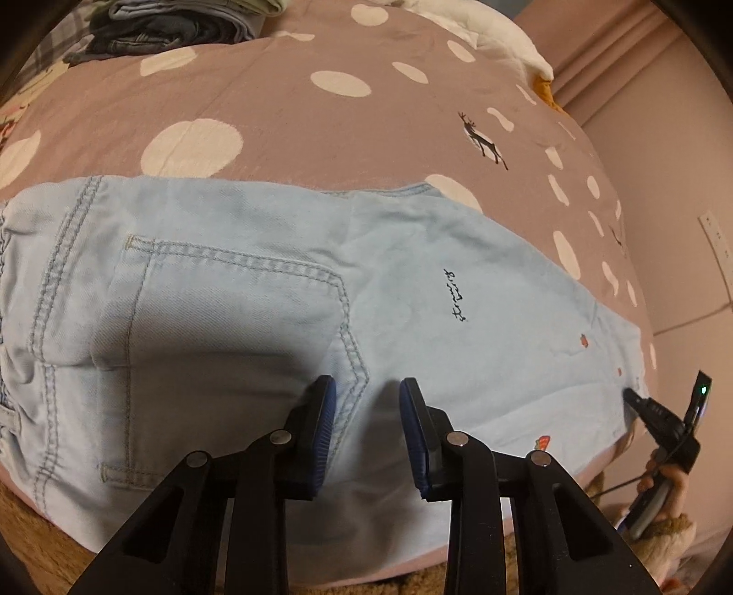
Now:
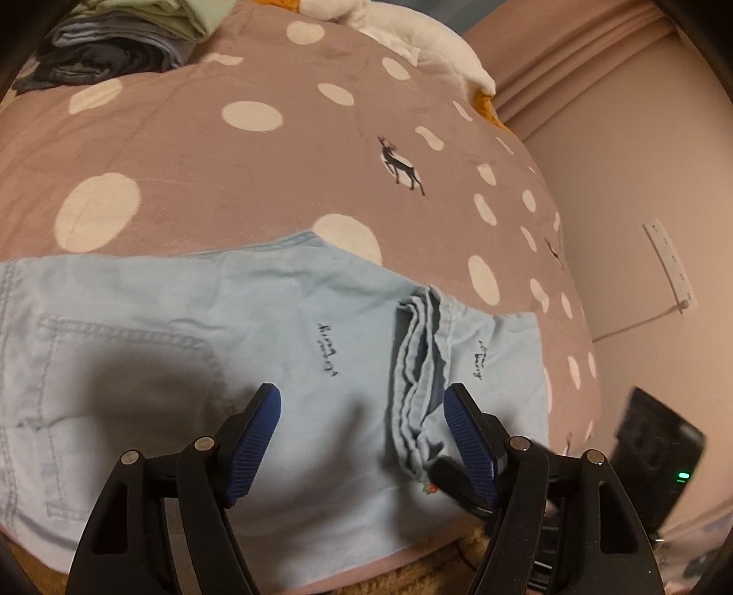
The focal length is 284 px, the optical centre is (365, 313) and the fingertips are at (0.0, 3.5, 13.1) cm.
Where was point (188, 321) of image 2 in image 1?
[326, 254]
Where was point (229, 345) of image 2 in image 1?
[360, 284]
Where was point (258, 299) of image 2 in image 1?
[386, 240]
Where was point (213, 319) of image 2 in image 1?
[346, 255]
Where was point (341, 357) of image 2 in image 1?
[466, 304]
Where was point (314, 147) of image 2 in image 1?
[405, 115]
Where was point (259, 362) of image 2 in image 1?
[388, 302]
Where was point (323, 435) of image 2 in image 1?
[452, 380]
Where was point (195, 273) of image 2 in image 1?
[329, 205]
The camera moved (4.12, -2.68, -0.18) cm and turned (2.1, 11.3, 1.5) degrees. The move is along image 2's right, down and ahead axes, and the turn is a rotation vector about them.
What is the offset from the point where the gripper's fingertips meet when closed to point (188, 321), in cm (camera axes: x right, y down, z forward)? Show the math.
Match in image 1: (326, 254)
Lens distortion: too large to triangulate
Depth ≈ 11.4 cm
Right of the camera ≈ -8.3 cm
Down from the camera ≈ 0.4 cm
From the fingertips = (right, down, depth) - fingertips = (-8.3, 0.4, 11.4) - (0.0, 3.5, 13.1) = (-8.3, -3.1, -1.7) cm
Would the fingertips close on that exact spot? no
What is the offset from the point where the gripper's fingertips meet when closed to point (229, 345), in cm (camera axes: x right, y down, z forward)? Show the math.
Match in image 1: (360, 284)
Lens distortion: too large to triangulate
Depth ≈ 12.8 cm
Right of the camera ≈ -6.7 cm
Down from the camera ≈ 1.5 cm
From the fingertips = (right, down, depth) - fingertips = (-6.7, 1.5, 12.8) - (0.0, 3.5, 13.1) = (-6.7, -2.0, -0.3) cm
Would the fingertips close on that exact spot? no
